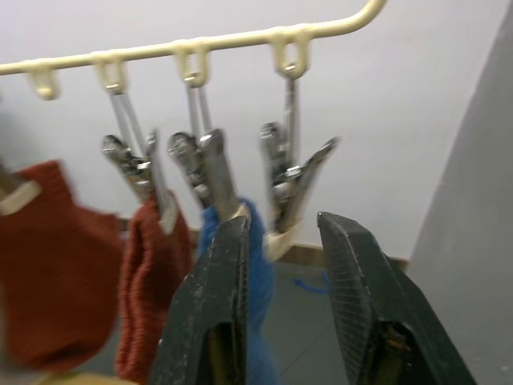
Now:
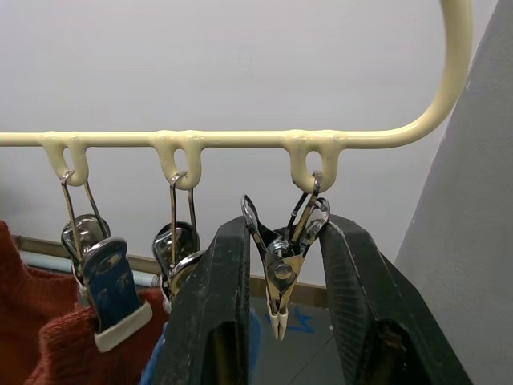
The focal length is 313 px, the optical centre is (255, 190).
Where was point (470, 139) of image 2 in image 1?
[501, 94]
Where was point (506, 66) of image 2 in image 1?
out of view
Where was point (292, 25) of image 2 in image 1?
out of view
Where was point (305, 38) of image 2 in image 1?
out of view
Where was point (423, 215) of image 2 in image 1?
[450, 176]
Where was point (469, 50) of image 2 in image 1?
out of view
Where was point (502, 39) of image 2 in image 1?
out of view
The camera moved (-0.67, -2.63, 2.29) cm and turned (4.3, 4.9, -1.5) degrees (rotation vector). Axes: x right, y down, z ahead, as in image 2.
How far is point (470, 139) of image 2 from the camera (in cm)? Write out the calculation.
In image 1: (501, 94)
Lens distortion: too large to triangulate
Depth by eye ≈ 64.1 cm
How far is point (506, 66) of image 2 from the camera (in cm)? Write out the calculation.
In image 1: out of view, so can't triangulate
Depth by eye ≈ 55.8 cm
